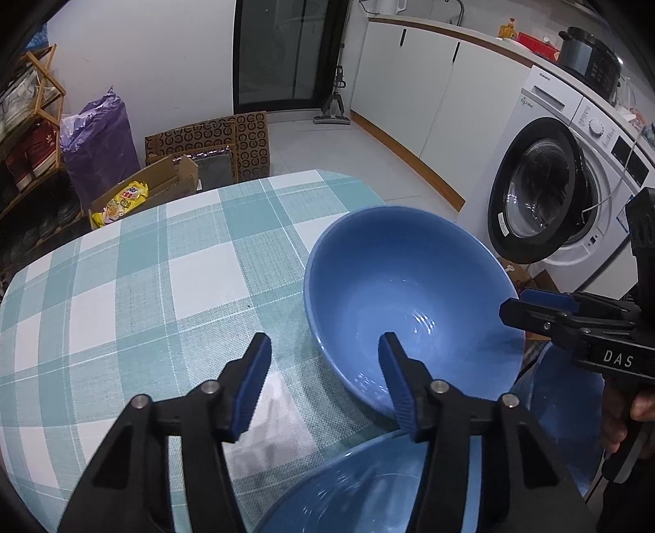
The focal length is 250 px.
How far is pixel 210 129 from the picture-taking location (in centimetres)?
76.0

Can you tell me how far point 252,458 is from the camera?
146mm

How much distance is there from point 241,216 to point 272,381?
0.643 feet

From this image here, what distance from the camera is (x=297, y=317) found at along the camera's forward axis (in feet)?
0.73

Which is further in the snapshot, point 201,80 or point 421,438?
point 201,80

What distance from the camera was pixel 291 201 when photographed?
315 mm

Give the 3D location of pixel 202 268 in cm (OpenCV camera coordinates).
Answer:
(-12.8, -0.4, 23.9)

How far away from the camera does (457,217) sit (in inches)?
40.39

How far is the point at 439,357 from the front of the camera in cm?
19.7

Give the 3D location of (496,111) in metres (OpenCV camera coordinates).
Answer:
(0.714, -0.673, 0.704)

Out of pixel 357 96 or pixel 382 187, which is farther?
pixel 357 96

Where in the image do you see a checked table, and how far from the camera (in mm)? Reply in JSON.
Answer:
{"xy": [123, 287], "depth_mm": 209}

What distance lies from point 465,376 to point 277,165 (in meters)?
1.22

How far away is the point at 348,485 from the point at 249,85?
1794 millimetres

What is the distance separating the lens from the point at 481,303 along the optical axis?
0.19 m

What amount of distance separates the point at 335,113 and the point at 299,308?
178.0 cm

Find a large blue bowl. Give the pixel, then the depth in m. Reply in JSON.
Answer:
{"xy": [414, 304], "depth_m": 0.229}

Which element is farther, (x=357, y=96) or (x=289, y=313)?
(x=357, y=96)

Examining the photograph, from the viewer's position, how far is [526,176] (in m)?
0.64
